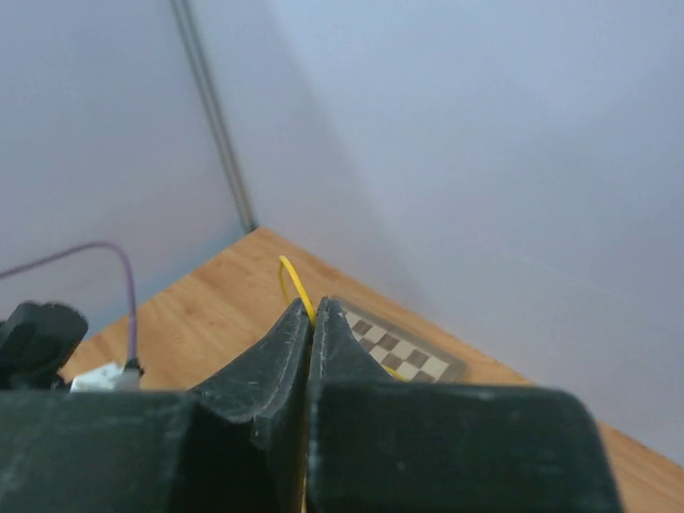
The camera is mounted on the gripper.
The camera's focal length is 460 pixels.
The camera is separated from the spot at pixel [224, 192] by 108.5 centimetres.
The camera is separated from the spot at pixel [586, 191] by 50.1 centimetres.
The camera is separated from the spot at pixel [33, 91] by 73.1 centimetres.
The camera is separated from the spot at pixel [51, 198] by 81.3 centimetres.
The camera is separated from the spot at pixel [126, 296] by 99.4 centimetres.
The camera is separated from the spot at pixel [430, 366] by 75.1 centimetres.
